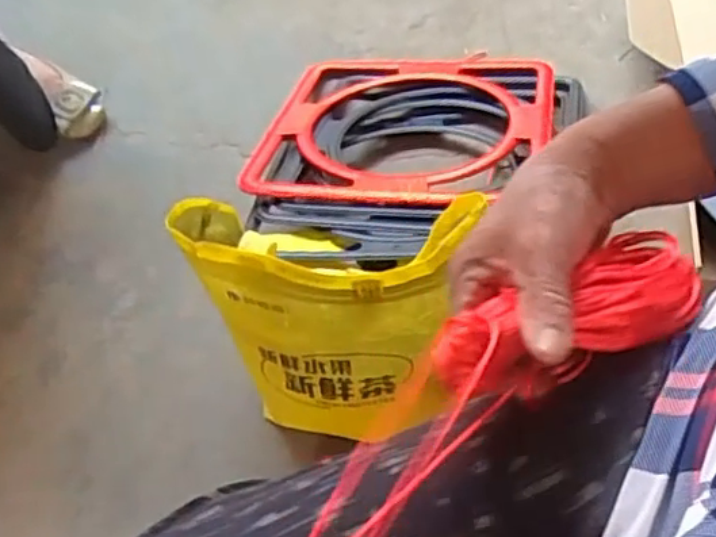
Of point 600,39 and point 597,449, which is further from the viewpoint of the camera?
point 600,39

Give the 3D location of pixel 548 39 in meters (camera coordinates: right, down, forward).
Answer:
(0.258, -0.306, 1.040)

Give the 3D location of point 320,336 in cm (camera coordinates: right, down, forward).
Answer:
(-2.8, 5.7, 66.8)

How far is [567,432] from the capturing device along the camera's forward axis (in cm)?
36.6

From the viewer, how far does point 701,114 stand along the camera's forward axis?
0.383 metres

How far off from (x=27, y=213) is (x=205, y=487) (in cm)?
45.8

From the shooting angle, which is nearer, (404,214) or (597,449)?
(597,449)

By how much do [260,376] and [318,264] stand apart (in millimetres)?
120

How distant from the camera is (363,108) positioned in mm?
1030

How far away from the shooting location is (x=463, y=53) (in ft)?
3.459

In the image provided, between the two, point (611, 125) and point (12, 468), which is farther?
point (12, 468)

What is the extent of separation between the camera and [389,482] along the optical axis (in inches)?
15.47

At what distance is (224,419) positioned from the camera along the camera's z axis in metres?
0.843

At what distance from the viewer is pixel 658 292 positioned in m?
0.367

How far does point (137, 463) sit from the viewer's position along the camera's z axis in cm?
84.2

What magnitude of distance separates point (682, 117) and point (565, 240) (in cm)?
9.4

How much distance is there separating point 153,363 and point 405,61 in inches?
19.76

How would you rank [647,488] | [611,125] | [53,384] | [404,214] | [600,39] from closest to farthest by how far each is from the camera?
[647,488] < [611,125] < [404,214] < [53,384] < [600,39]

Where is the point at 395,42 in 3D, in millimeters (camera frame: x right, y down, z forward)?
(57, -311, 1101)

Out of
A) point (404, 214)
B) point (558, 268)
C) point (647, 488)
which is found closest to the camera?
point (647, 488)

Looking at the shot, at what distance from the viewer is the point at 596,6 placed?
3.416 ft

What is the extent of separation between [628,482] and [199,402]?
0.594m

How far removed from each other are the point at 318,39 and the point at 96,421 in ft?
1.920
